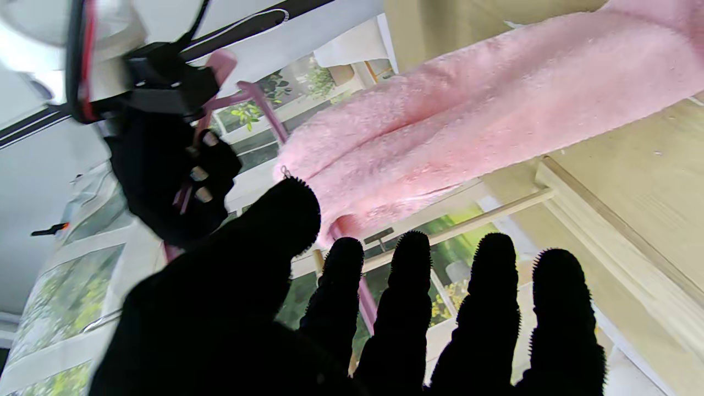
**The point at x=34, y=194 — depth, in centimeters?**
~106.6 centimeters

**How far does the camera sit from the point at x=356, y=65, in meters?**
~0.962 meters

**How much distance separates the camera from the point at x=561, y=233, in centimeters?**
~42.2 centimeters

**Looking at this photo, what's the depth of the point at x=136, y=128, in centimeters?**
~22.8 centimeters

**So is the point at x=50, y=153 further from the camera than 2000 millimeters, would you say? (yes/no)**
no

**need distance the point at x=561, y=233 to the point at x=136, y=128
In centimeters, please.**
~50.6 centimeters

